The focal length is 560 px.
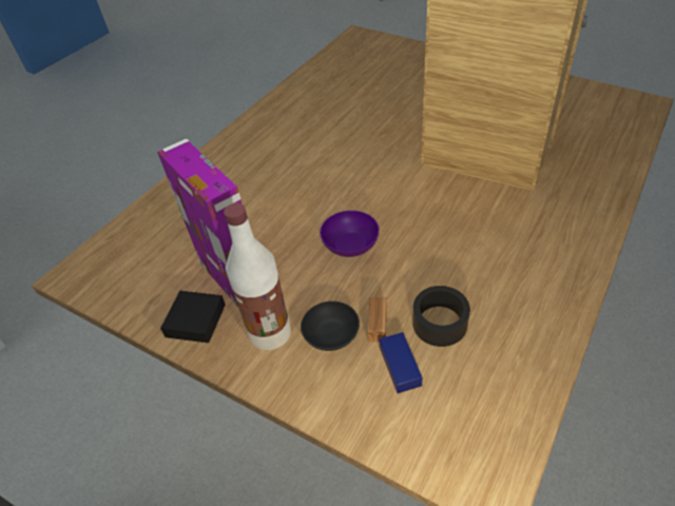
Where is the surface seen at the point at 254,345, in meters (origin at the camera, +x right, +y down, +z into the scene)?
(-0.145, 0.163, 1.005)

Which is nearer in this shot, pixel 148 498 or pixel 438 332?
pixel 438 332

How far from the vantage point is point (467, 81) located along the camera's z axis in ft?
3.666

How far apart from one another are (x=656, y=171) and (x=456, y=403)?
178.6cm

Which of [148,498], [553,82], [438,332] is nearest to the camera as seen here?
[438,332]

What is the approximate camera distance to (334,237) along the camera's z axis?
3.830 ft

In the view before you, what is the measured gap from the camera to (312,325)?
1018mm

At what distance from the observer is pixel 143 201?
1302 millimetres

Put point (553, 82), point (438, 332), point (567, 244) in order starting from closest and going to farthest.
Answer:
point (438, 332) < point (553, 82) < point (567, 244)

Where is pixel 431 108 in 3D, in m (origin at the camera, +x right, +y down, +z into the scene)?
(0.204, -0.313, 1.199)

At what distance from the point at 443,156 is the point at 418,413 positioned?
24.56 inches

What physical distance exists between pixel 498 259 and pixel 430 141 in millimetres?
330

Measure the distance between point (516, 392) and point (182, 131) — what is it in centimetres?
212.4

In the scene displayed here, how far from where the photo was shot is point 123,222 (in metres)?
1.259

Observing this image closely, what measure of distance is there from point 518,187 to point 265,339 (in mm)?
664

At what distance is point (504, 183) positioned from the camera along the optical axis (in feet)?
4.109

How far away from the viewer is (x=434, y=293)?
1.003 meters

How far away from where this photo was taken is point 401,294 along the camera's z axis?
1.061 meters

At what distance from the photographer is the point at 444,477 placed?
0.822 m

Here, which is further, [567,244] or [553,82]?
[567,244]

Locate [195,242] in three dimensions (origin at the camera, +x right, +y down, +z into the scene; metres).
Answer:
(-0.267, -0.019, 1.084)

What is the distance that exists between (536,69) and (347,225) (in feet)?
1.570
